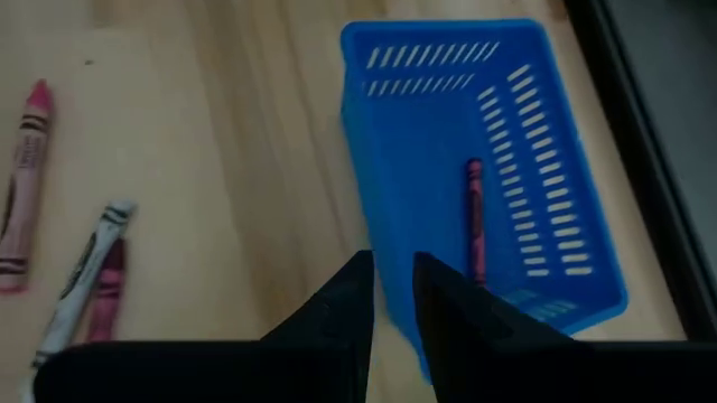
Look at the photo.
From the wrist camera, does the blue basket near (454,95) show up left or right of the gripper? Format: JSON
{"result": "right"}
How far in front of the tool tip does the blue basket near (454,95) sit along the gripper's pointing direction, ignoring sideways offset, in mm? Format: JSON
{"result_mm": 142}
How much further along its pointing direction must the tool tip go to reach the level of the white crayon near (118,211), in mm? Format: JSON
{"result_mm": 52}
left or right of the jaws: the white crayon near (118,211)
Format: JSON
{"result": "left"}
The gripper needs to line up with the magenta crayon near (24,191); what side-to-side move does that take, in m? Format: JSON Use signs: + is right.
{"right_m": -0.151}
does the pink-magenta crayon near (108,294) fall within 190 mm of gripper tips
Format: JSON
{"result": true}
